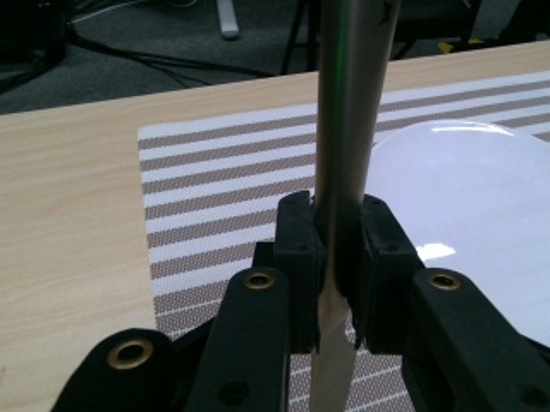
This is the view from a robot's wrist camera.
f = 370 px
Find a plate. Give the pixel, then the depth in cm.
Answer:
x=483, y=213, 25.2 cm
